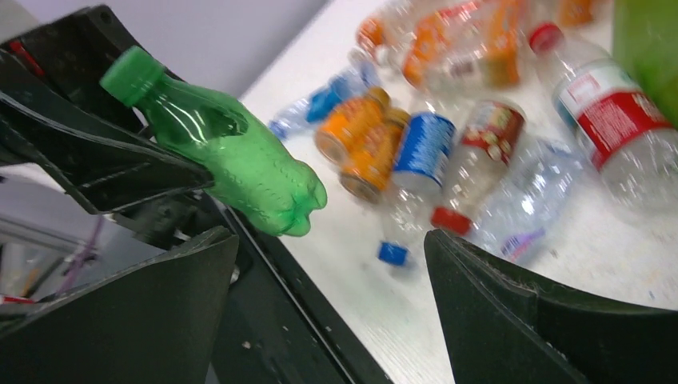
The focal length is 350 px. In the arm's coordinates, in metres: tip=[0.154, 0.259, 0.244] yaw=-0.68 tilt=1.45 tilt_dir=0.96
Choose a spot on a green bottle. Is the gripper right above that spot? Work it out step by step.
Green bottle: at (240, 164)
Going straight down, the gripper lands at: (458, 328)
Offset right in the picture ≈ -0.066 m
Offset up in the picture ≈ 0.064 m
Picture right, in the arm's axes = (cos(yaw), sin(yaw)) = (cos(-0.68), sin(-0.68)) = (0.778, -0.629)
Picture up, in the arm's axes = (-sin(yaw), cos(yaw)) = (0.629, 0.778)
Move = offset right · picture right + offset up · picture up = -0.066 · (0.778, -0.629) + 0.064 · (0.629, 0.778) = (-0.011, 0.091) m
Target = tip + move = (0.154, 0.259) + (-0.011, 0.091) = (0.143, 0.350) m
Distance to move = √((-0.011)² + 0.091²) = 0.092 m
Lined up (within 0.02 m)? 0.092 ≥ 0.02, so no
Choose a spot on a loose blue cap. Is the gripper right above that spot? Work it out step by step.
Loose blue cap: at (393, 253)
Going straight down, the gripper lands at: (458, 328)
Offset right in the picture ≈ -0.044 m
Offset up in the picture ≈ 0.072 m
Picture right, in the arm's axes = (cos(yaw), sin(yaw)) = (cos(-0.68), sin(-0.68)) = (0.778, -0.629)
Picture up, in the arm's axes = (-sin(yaw), cos(yaw)) = (0.629, 0.778)
Move = offset right · picture right + offset up · picture up = -0.044 · (0.778, -0.629) + 0.072 · (0.629, 0.778) = (0.011, 0.084) m
Target = tip + move = (0.154, 0.259) + (0.011, 0.084) = (0.165, 0.343) m
Distance to move = √(0.011² + 0.084²) = 0.085 m
Lined up (within 0.02 m)? 0.085 ≥ 0.02, so no
